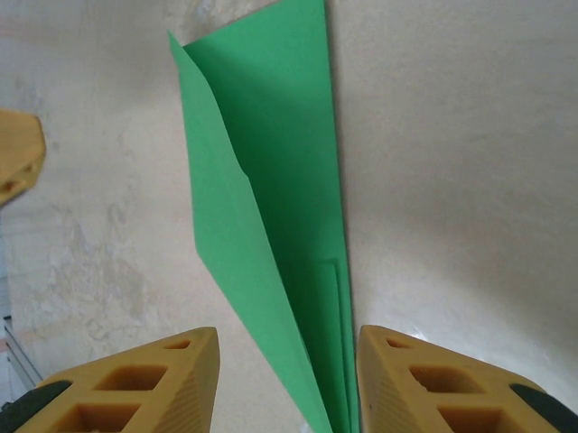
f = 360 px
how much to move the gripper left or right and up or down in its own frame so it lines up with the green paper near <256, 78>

Left: 1.5 centimetres / up: 5.6 centimetres

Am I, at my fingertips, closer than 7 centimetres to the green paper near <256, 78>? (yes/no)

No

